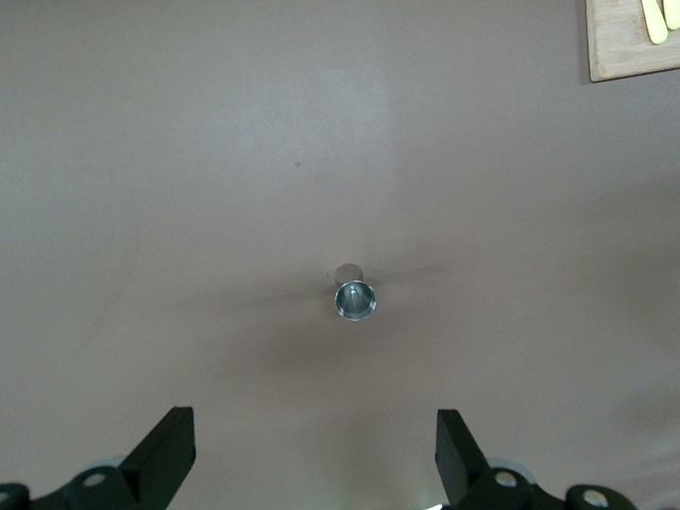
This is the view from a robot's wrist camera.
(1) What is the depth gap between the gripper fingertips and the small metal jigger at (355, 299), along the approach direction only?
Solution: about 0.354 metres
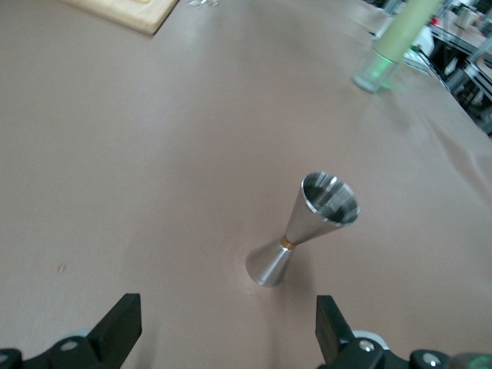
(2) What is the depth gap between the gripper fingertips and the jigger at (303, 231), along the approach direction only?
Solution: about 0.064 metres
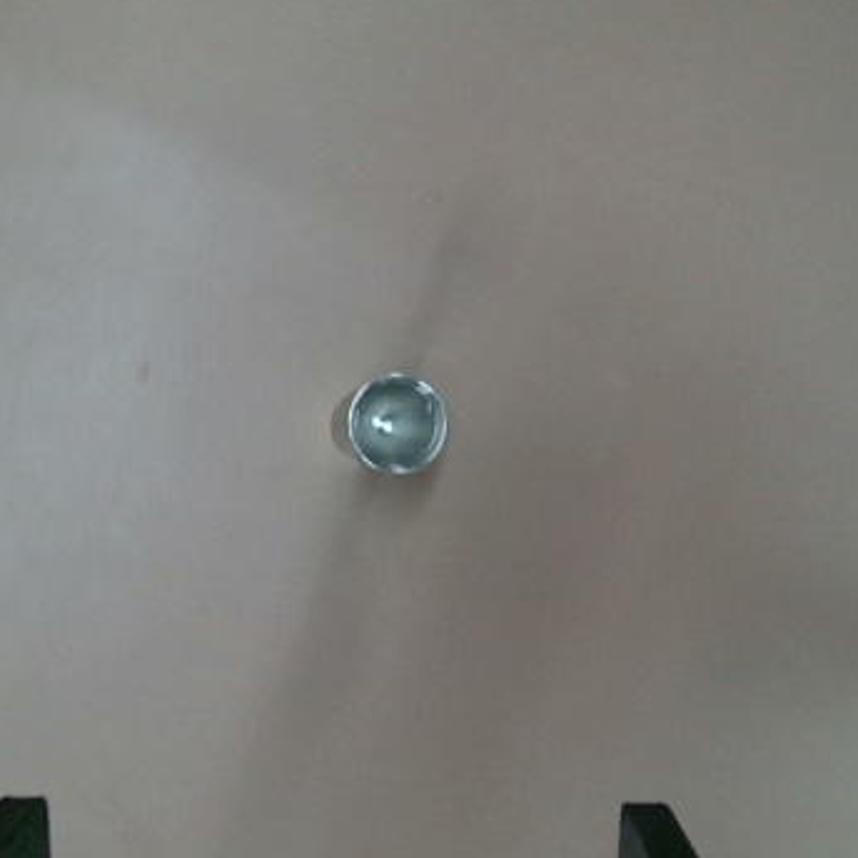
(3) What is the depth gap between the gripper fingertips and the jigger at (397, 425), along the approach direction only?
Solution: about 0.407 metres
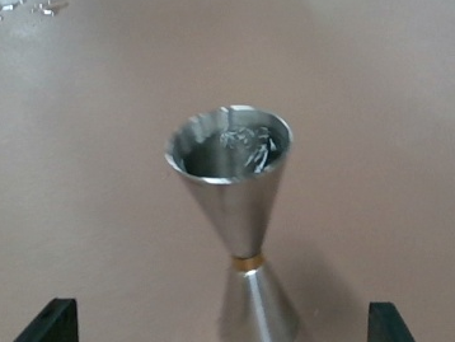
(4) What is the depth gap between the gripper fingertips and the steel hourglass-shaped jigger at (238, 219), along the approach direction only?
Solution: about 0.034 metres
